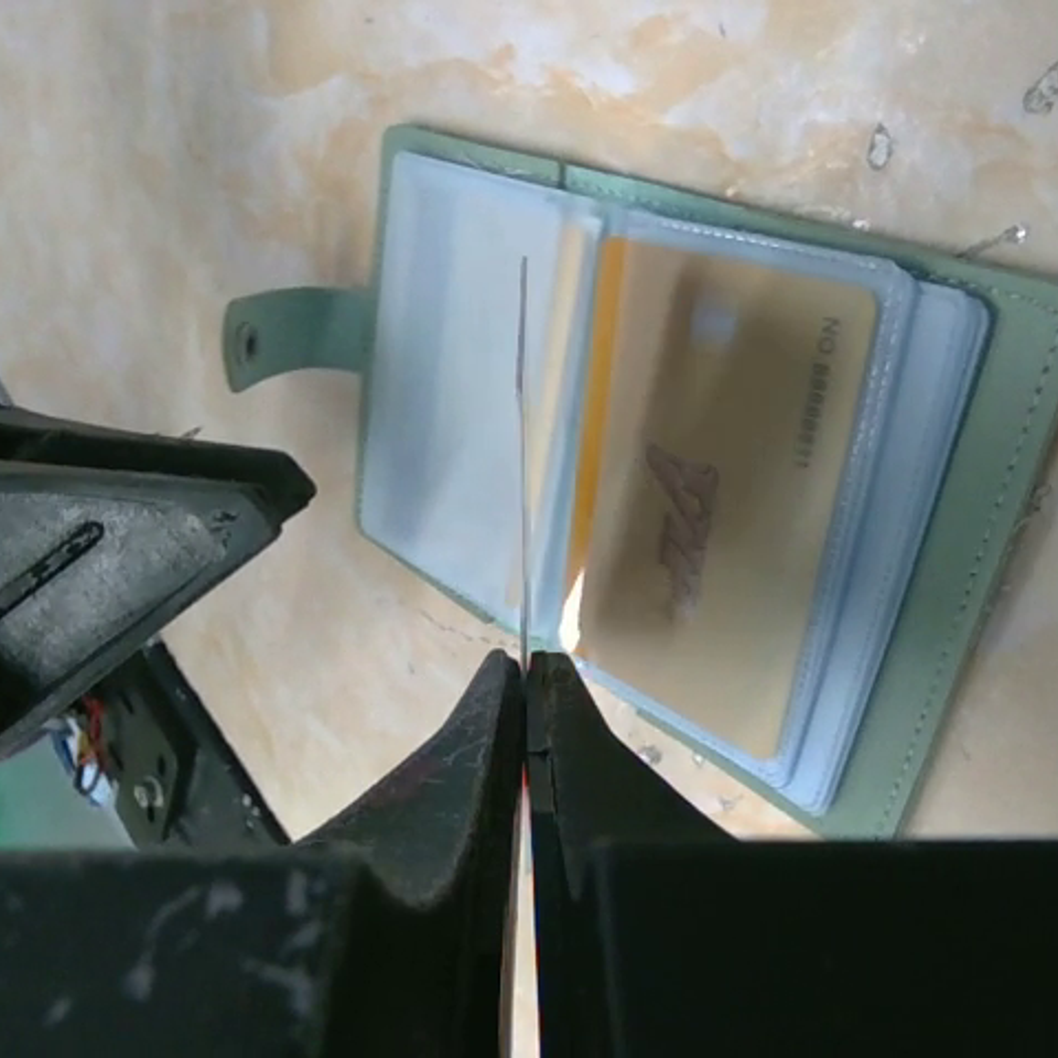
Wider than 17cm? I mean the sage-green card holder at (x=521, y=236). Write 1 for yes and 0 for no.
0
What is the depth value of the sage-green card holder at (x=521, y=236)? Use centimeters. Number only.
19.7
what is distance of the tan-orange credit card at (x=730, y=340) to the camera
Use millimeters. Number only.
159
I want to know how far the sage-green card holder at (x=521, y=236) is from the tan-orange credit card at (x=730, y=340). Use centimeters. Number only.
6.1
